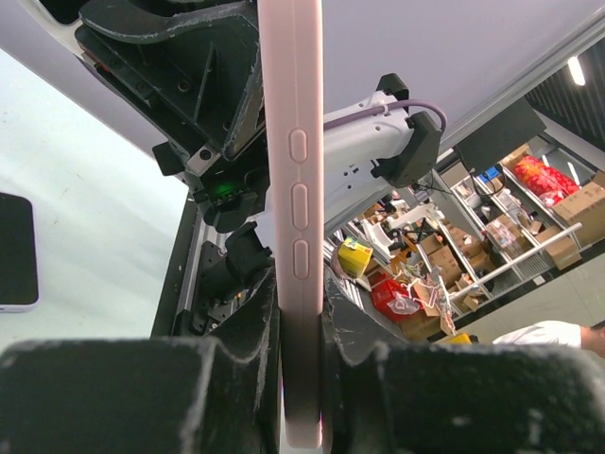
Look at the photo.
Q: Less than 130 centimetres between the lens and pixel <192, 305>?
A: yep
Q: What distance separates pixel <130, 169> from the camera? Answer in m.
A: 0.651 metres
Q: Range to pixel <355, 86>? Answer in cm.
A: 75.1 centimetres
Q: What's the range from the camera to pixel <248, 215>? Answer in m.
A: 0.345 metres
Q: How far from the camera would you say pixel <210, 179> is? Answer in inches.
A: 11.9 inches
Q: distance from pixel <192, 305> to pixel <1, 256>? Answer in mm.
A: 243 millimetres
